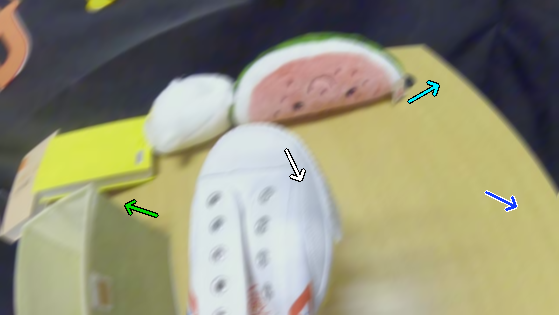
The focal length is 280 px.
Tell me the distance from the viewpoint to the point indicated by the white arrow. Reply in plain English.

The camera is separated from the point indicated by the white arrow by 128mm.

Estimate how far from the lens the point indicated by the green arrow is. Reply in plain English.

The point indicated by the green arrow lies at roughly 361mm from the camera.

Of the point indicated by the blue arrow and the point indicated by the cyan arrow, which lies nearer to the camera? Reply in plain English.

Between the point indicated by the blue arrow and the point indicated by the cyan arrow, the one that comes first in depth is the point indicated by the blue arrow.

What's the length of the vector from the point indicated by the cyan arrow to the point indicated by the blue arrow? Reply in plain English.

In the real scene, the point indicated by the cyan arrow and the point indicated by the blue arrow are separated by 245mm, point to point.

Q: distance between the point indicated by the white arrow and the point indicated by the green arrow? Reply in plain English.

The straight-line distance between the point indicated by the white arrow and the point indicated by the green arrow is 334mm.

